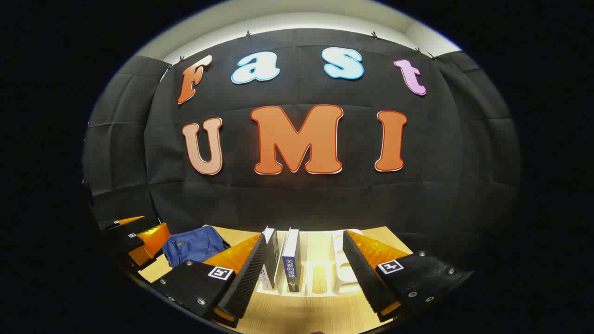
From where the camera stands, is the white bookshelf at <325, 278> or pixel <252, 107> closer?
white bookshelf at <325, 278>

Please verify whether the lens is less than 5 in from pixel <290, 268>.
No.

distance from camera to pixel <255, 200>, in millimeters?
661

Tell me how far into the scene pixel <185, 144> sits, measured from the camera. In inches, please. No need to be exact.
24

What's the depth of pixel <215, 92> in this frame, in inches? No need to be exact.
21

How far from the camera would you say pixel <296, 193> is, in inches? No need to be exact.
25

